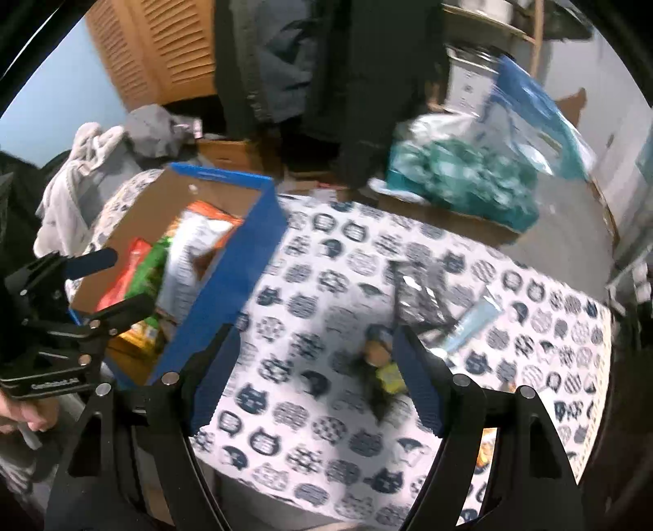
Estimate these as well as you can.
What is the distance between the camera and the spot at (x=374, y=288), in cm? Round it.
The camera is 32 cm from the spot at (x=374, y=288).
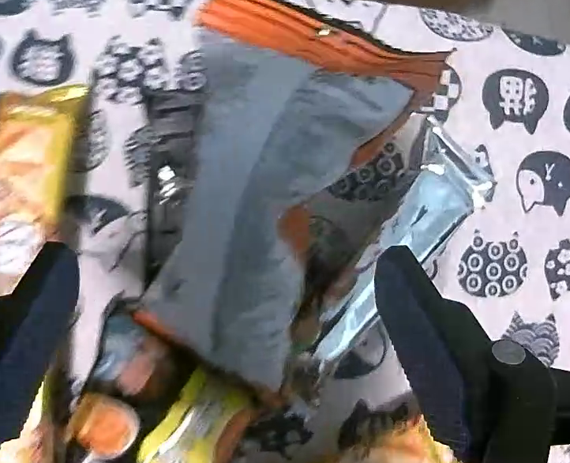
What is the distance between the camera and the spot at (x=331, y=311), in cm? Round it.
The camera is 21 cm from the spot at (x=331, y=311).
